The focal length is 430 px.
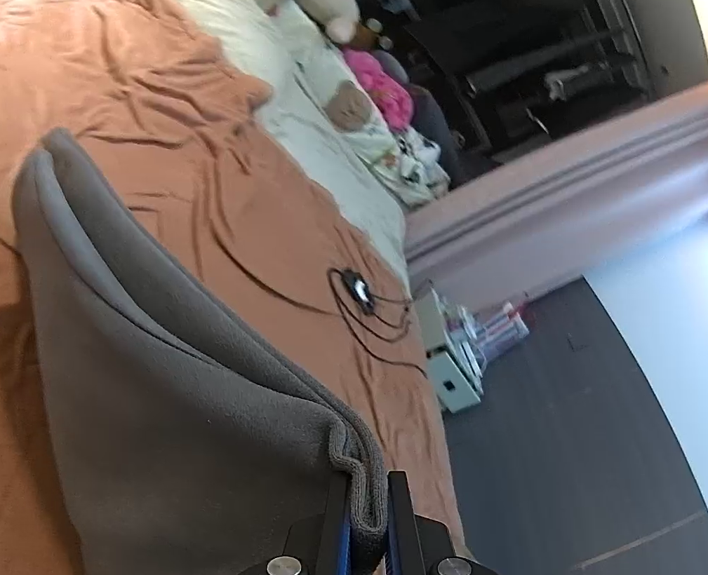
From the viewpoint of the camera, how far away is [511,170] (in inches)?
64.26

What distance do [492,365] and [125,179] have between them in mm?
1871

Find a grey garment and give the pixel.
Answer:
(165,390)

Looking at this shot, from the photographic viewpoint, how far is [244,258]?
1.959 ft

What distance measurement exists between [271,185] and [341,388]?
1.212 ft

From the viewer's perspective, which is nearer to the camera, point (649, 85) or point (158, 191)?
point (158, 191)

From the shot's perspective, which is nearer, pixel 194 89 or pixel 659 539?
pixel 194 89

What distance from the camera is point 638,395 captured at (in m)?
1.487

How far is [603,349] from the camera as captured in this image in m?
1.710

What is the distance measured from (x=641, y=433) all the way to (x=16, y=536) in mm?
1875

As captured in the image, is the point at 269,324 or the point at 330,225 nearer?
the point at 269,324

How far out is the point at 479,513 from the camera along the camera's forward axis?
155.0 cm

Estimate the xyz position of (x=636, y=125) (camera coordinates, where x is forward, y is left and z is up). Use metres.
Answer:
(1.426, -1.147, 0.741)

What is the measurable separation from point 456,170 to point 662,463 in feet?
5.121

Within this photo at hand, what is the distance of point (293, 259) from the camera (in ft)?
2.355

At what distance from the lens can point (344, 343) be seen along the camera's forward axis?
2.506 ft

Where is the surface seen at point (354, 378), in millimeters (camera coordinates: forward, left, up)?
(748, -1, -160)

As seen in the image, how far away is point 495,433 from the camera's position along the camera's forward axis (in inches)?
68.99
